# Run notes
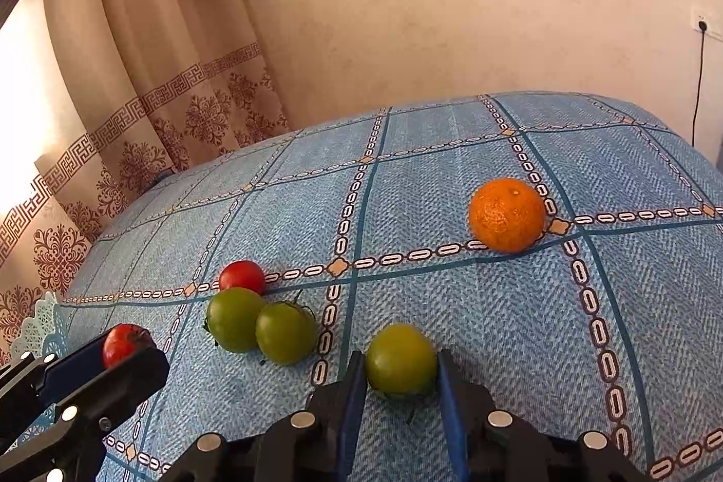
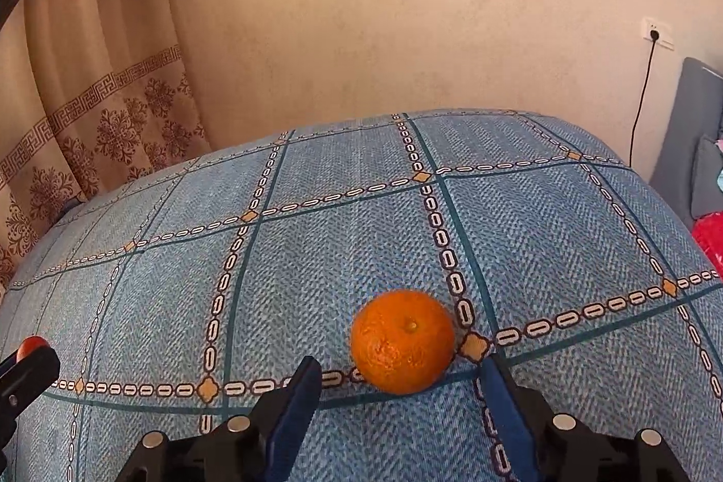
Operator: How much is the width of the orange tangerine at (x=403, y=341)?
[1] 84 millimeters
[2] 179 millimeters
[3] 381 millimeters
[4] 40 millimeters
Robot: [4] 40 millimeters
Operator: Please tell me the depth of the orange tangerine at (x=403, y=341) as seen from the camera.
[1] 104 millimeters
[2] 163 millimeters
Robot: [1] 104 millimeters
